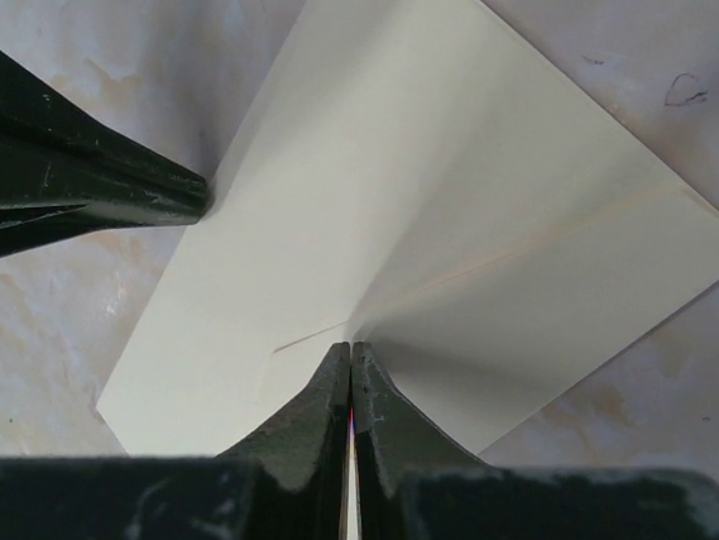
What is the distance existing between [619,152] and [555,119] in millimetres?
14

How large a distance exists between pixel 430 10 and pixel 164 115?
94mm

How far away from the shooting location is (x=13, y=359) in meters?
0.276

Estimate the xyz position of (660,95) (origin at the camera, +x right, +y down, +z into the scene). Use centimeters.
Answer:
(5.6, -3.3, 10.1)

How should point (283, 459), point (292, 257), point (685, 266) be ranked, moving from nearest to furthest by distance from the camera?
point (283, 459) < point (685, 266) < point (292, 257)

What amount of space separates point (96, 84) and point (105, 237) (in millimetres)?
55

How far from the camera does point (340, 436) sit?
0.089 m

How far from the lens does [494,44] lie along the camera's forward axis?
4.52 inches

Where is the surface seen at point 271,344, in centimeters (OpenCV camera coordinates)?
(-2.8, 2.4, 17.3)

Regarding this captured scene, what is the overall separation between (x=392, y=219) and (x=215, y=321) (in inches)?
3.11

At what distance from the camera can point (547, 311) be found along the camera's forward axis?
123 mm

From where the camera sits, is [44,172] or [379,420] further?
[44,172]

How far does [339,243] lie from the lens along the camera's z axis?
0.487ft

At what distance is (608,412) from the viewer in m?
0.121

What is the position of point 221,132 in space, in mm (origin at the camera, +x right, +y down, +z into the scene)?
(-41, -40, 162)

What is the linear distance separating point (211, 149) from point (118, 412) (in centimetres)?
13.2

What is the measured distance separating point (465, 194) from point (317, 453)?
73 mm

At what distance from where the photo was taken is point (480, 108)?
0.119 m

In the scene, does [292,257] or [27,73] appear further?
[292,257]

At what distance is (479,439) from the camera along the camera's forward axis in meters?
0.140

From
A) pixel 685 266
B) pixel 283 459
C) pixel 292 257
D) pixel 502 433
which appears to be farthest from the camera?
pixel 292 257

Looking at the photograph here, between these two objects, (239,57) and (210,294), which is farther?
(210,294)

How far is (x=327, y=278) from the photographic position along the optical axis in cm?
15.4
